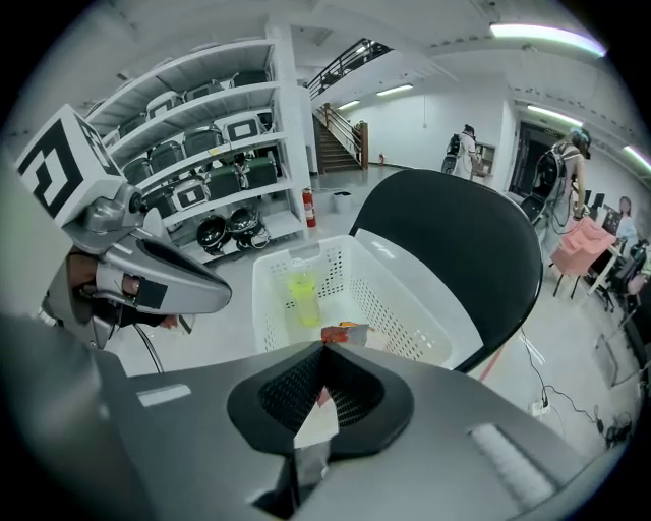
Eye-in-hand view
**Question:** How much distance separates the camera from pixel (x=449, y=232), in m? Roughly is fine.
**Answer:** 0.23 meters or so.

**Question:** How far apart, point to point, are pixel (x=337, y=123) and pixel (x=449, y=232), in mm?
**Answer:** About 5782 millimeters.

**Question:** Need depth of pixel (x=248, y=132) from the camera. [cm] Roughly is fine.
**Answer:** 92 centimeters.

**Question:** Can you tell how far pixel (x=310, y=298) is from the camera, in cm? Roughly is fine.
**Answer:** 35 centimeters.

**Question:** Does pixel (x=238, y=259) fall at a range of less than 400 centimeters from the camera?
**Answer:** yep

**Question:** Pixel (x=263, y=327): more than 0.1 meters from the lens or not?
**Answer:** yep

